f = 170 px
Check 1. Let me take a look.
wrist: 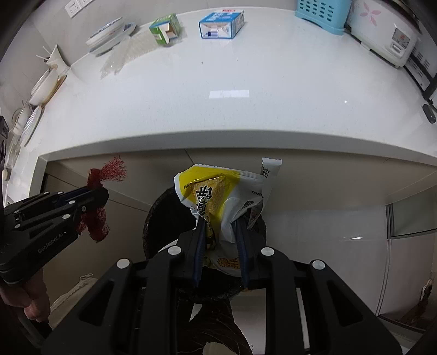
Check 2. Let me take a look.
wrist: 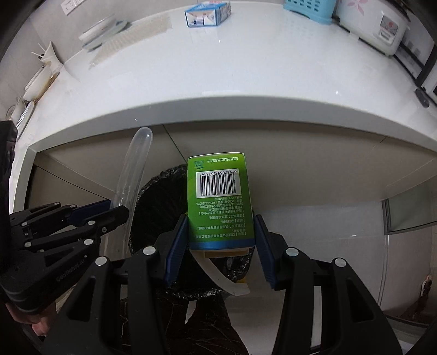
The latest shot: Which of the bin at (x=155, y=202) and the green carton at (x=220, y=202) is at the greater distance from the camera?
the bin
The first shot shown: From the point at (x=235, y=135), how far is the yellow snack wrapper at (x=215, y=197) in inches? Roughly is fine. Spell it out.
three inches
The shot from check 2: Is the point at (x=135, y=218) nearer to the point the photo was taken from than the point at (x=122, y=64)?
no
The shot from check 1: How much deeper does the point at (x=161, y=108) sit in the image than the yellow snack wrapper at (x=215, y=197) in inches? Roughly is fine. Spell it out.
three inches
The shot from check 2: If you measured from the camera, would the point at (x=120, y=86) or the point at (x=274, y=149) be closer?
the point at (x=120, y=86)
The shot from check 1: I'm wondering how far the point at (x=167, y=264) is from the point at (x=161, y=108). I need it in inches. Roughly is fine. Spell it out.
seven inches
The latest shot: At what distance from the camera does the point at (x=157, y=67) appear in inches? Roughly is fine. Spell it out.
seven inches
